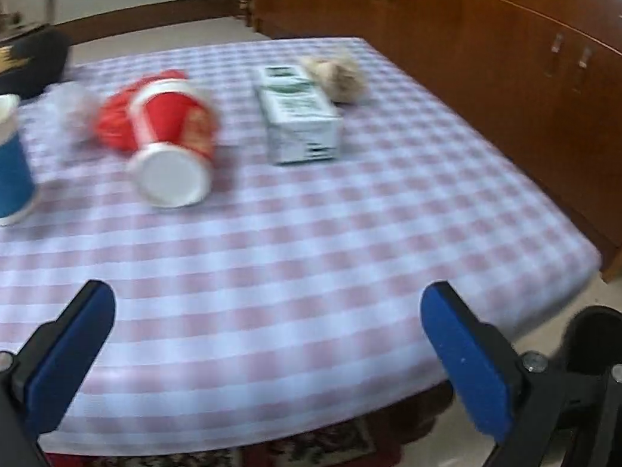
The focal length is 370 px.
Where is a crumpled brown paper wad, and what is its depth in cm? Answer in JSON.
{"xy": [338, 77], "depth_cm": 34.5}
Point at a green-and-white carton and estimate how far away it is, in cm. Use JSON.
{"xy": [299, 116], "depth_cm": 27.3}
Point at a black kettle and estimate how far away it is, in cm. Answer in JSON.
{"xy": [21, 60], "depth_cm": 37.7}
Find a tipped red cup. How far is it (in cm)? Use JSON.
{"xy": [171, 143], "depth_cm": 22.5}
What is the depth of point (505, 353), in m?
0.064
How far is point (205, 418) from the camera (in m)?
0.149
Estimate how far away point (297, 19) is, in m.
1.790
